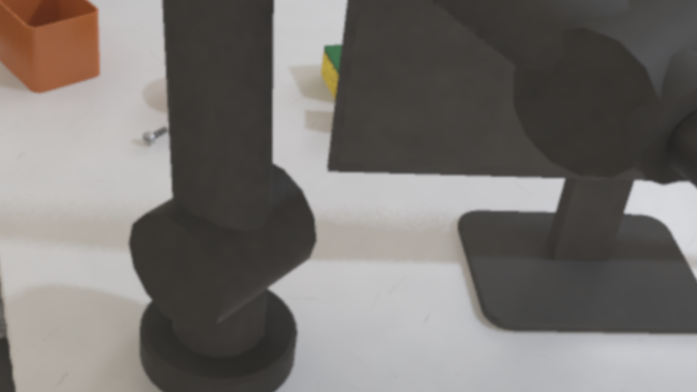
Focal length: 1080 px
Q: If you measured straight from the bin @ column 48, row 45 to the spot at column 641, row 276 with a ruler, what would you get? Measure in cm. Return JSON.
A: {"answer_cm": 67.4}
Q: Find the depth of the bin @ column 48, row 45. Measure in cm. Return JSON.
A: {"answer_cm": 118.9}
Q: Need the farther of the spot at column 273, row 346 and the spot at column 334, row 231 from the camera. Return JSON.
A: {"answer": "spot at column 334, row 231"}
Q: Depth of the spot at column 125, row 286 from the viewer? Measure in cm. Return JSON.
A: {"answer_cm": 97.5}
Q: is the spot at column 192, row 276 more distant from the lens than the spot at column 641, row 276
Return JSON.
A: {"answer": false}
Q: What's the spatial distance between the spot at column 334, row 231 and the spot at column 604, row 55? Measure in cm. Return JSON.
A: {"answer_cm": 46.3}
